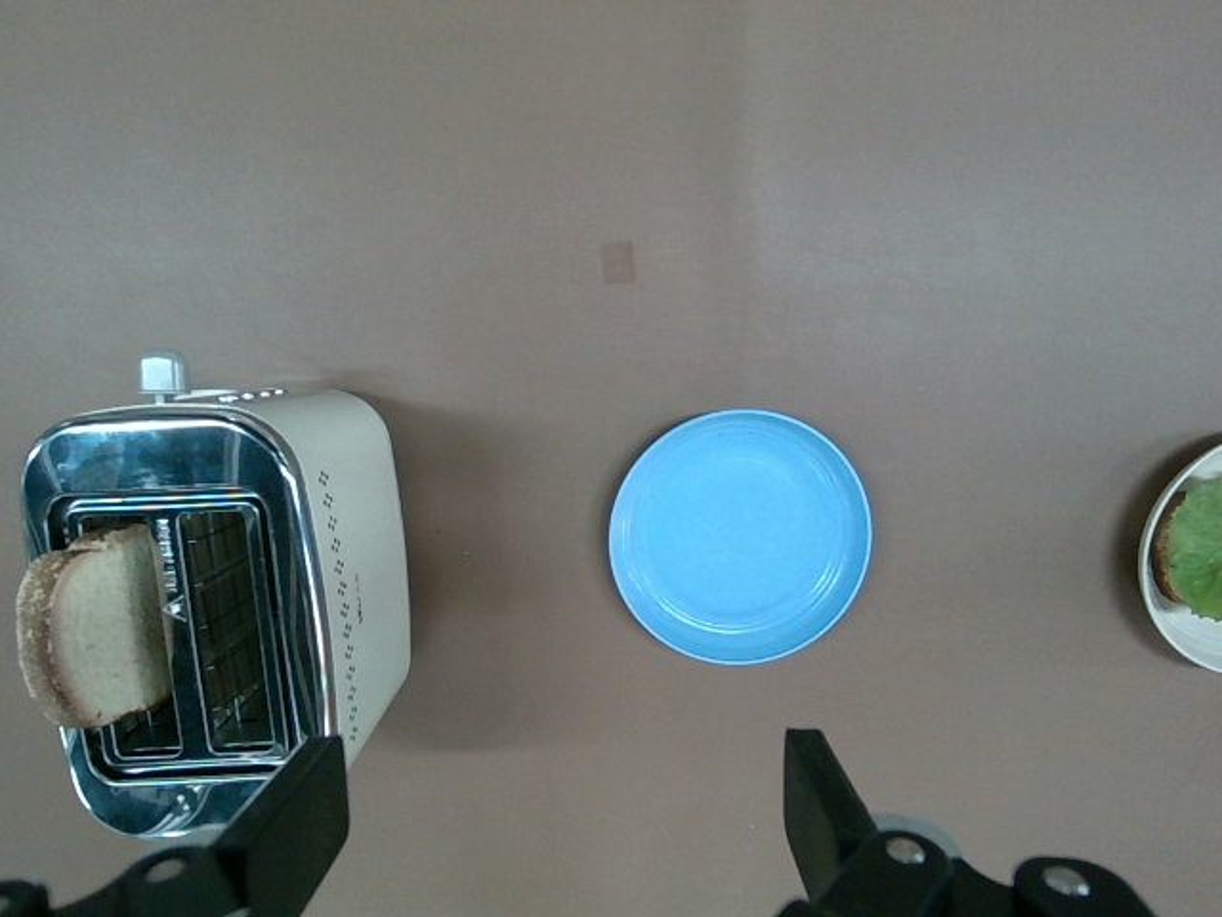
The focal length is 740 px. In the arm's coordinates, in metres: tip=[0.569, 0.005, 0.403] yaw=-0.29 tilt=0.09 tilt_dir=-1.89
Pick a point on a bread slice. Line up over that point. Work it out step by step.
Bread slice: pixel (90, 631)
Going straight down, the gripper lands at: (605, 453)
Error right in the image ≈ -0.258 m
Error up in the image ≈ -0.052 m
Image right, in the arm's axes = (cos(yaw), sin(yaw)) = (cos(-0.29), sin(-0.29)) = (0.958, -0.286)
Image up, in the arm's axes = (-sin(yaw), cos(yaw)) = (0.286, 0.958)
Move = error right · image right + error up · image up = -0.258 · (0.958, -0.286) + (-0.052) · (0.286, 0.958) = (-0.262, 0.024) m
New position = tip + move = (0.569, 0.005) + (-0.262, 0.024) = (0.307, 0.029) m
Length of the move = √((-0.262)² + 0.024²) = 0.263 m
Lined up to begin with (within 0.02 m)? 0.263 ≥ 0.02, so no
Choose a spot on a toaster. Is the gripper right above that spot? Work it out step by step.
Toaster: pixel (264, 491)
Going straight down, the gripper lands at: (605, 453)
Error right in the image ≈ -0.175 m
Error up in the image ≈ 0.013 m, ignoring height (the point only appears below the landing spot because of the viewpoint)
Image right, in the arm's axes = (cos(yaw), sin(yaw)) = (cos(-0.29), sin(-0.29)) = (0.958, -0.286)
Image up, in the arm's axes = (-sin(yaw), cos(yaw)) = (0.286, 0.958)
Move = error right · image right + error up · image up = -0.175 · (0.958, -0.286) + 0.013 · (0.286, 0.958) = (-0.164, 0.063) m
New position = tip + move = (0.569, 0.005) + (-0.164, 0.063) = (0.405, 0.068) m
Length of the move = √((-0.164)² + 0.063²) = 0.176 m
Lined up (within 0.02 m)? 0.176 ≥ 0.02, so no
